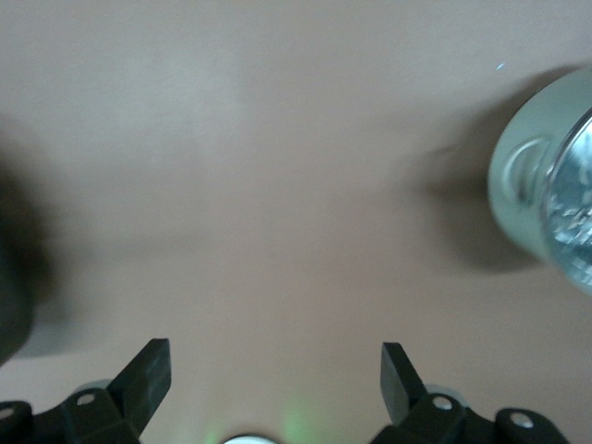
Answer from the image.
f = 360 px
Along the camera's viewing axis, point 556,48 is 43.8 centimeters out.
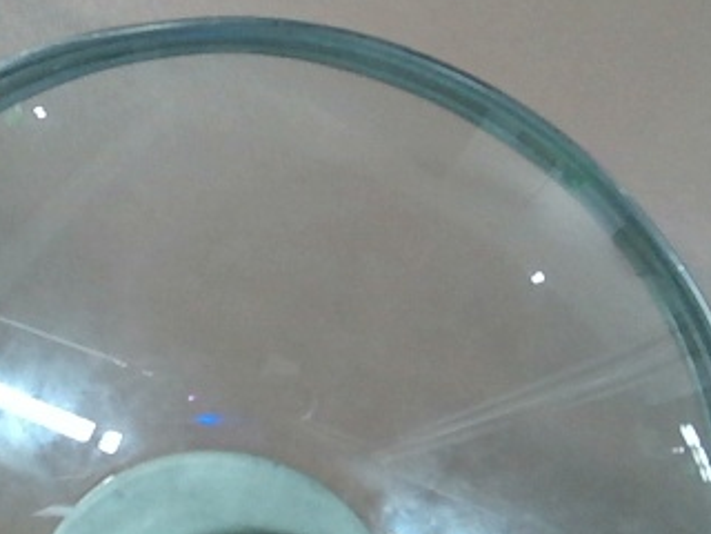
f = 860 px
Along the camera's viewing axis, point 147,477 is 14.9 centimeters out.
